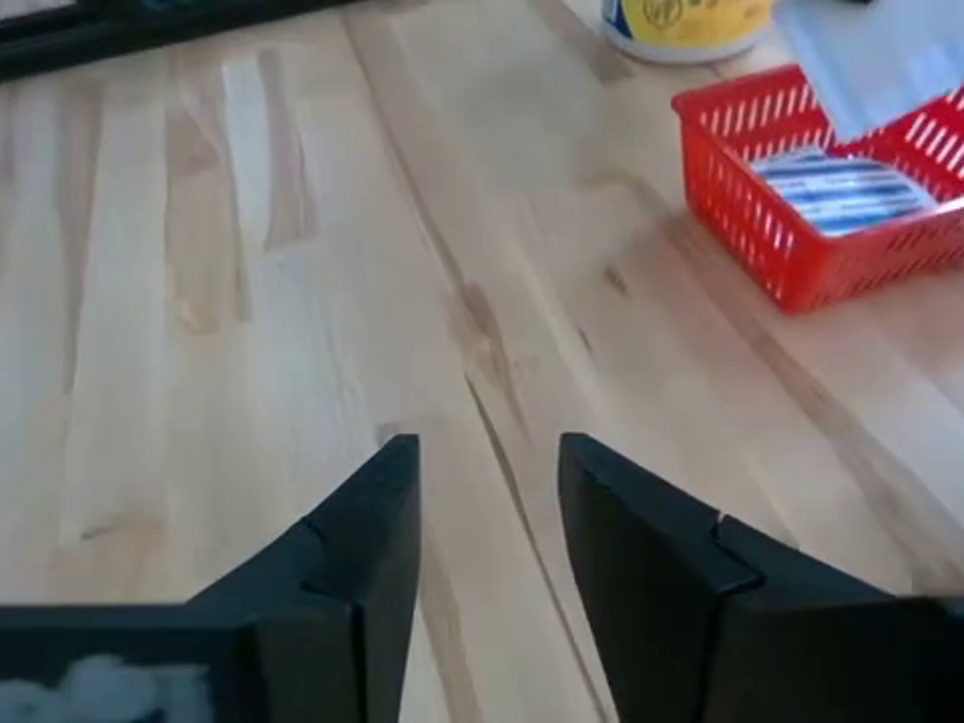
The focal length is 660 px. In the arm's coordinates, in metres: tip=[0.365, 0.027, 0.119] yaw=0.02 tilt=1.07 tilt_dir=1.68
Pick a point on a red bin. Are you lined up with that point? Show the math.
Red bin: pixel (890, 181)
Where the gripper would land if lowered straight down: (538, 680)
Gap right in the picture ~ 0.193 m
Gap up in the picture ~ 0.219 m
Picture right, in the arm's axes = (cos(yaw), sin(yaw)) = (cos(0.02), sin(0.02)) = (1.000, 0.020)
Picture up, in the arm's axes = (-sin(yaw), cos(yaw)) = (-0.020, 1.000)
Move = gap right * picture right + gap up * picture up = 0.193 * (1.000, 0.020) + 0.219 * (-0.020, 1.000) = (0.189, 0.223) m
Goal = tip + move = (0.365, 0.027) + (0.189, 0.223) = (0.554, 0.250) m
Length of the move = sqrt(0.189**2 + 0.223**2) = 0.292 m
Lined up (within 0.02 m)? 0.292 >= 0.02, so no
